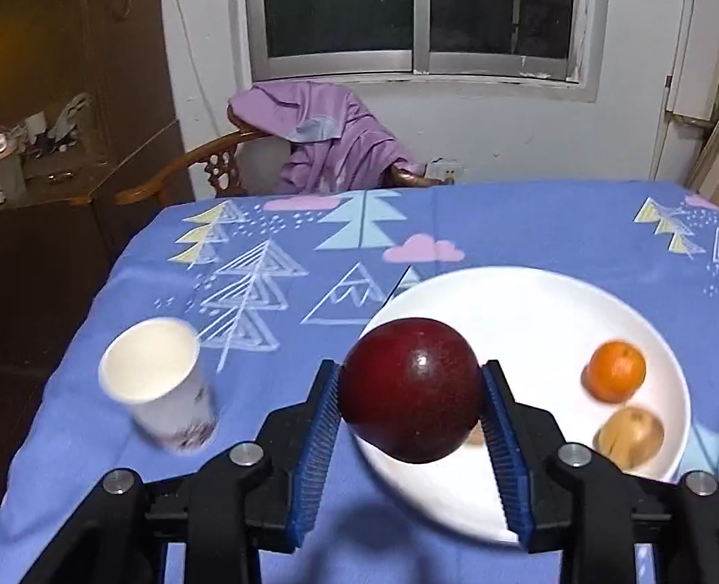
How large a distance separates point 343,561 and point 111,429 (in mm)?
213

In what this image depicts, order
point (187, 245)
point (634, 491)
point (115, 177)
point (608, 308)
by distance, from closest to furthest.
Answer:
point (634, 491)
point (608, 308)
point (187, 245)
point (115, 177)

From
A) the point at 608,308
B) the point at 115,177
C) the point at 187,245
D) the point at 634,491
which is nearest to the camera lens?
the point at 634,491

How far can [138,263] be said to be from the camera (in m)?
0.48

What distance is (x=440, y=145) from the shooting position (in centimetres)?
134.3

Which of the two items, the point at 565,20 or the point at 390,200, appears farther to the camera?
the point at 565,20

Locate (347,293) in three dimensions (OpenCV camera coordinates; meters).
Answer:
(-0.012, 0.001, 0.432)

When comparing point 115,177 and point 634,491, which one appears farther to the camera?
point 115,177

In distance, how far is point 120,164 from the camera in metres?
0.96

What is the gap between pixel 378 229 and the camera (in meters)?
0.51

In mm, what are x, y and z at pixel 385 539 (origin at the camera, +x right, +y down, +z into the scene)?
(13, 156, 242)

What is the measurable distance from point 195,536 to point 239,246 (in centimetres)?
46.9

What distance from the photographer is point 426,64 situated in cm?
127.6

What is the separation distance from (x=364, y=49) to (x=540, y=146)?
0.68 meters

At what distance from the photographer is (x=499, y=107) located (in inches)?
49.18

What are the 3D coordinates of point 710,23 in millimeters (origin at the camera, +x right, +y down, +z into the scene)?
(1158, -901, 885)

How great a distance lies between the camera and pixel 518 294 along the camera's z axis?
14.91 inches

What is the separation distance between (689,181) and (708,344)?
1.33 meters

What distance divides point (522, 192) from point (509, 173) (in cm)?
91.2

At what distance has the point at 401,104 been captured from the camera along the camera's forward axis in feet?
4.18

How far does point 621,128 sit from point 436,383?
1553mm

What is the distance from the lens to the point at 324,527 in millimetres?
251

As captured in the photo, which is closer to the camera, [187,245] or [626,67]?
[187,245]
